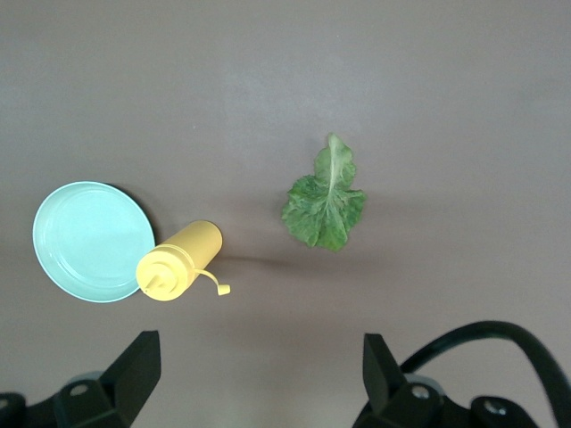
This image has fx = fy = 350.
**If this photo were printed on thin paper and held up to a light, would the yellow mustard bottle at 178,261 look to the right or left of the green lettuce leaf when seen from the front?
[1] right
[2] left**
2

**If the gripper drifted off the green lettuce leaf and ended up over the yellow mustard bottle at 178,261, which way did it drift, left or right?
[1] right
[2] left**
2

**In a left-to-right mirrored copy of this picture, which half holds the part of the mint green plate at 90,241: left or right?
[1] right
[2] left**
1

